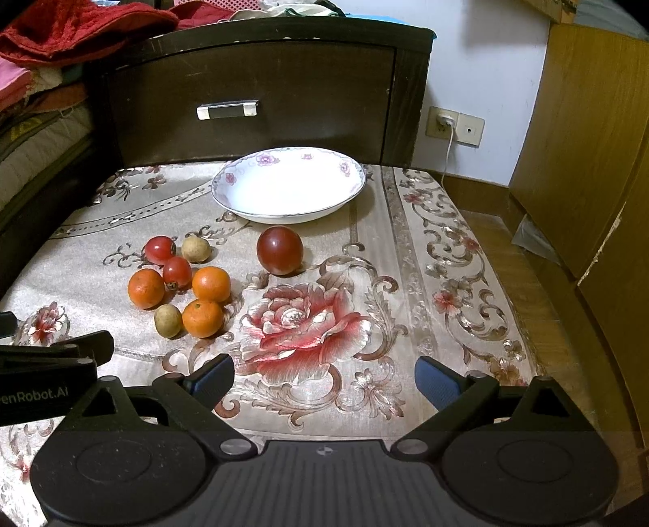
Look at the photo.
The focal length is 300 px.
(1) distance from camera to the surface at [316, 271]? No need to be exact.
Solution: It's 11 in away.
(2) How much distance separates the camera from the dark red fruit at [280, 250]? No need to be exact.
Solution: 10 in from the camera.
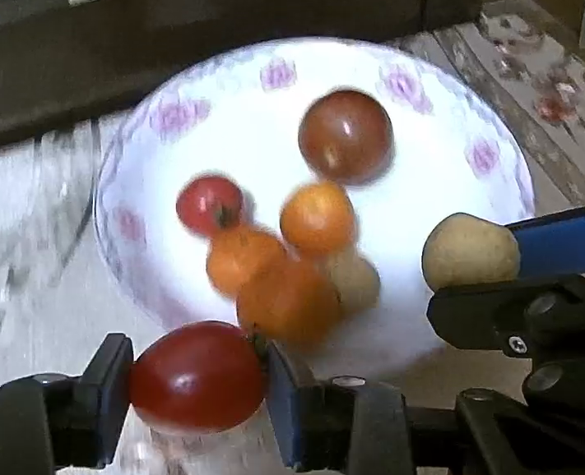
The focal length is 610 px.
(3) distance from camera to the oval red tomato at [197, 378]? No need to be exact.
Solution: It's 5 in away.
(4) How much distance separates the camera from the surface at [58, 318]? No need to be exact.
Solution: 9 in from the camera.
